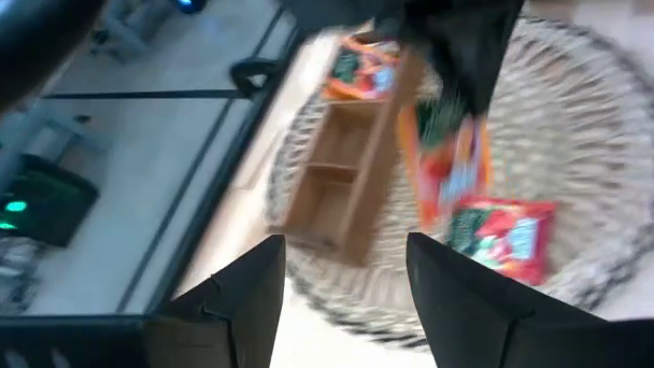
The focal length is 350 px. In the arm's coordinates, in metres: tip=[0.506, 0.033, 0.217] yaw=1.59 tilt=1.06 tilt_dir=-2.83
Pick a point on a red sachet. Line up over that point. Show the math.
Red sachet: at (499, 231)
Where the gripper would land: (458, 364)
Error right in the picture ~ 0.056 m
Error up in the picture ~ 0.091 m
Picture right, in the arm's axes = (cos(yaw), sin(yaw)) = (cos(1.59), sin(1.59)) = (-0.019, 1.000)
Picture up, in the arm's axes = (-sin(yaw), cos(yaw)) = (-1.000, -0.019)
Move = error right * picture right + error up * picture up = 0.056 * (-0.019, 1.000) + 0.091 * (-1.000, -0.019) = (-0.092, 0.054) m
Target = tip + move = (0.506, 0.033) + (-0.092, 0.054) = (0.414, 0.087) m
Distance to move = sqrt((-0.092)**2 + 0.054**2) = 0.107 m
Lined up to begin with (within 0.02 m)? 0.107 >= 0.02, so no
